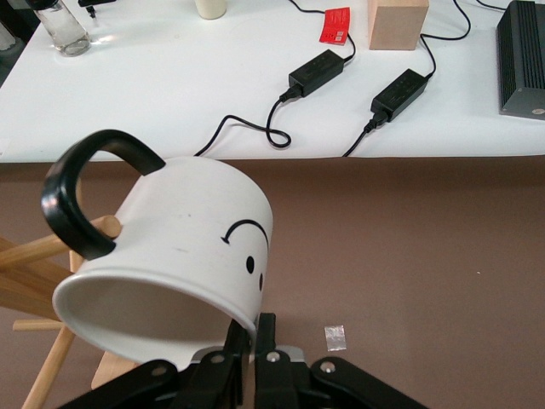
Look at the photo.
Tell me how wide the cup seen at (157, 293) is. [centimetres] approx. 8.7 cm
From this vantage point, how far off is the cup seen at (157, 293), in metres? approx. 0.188 m
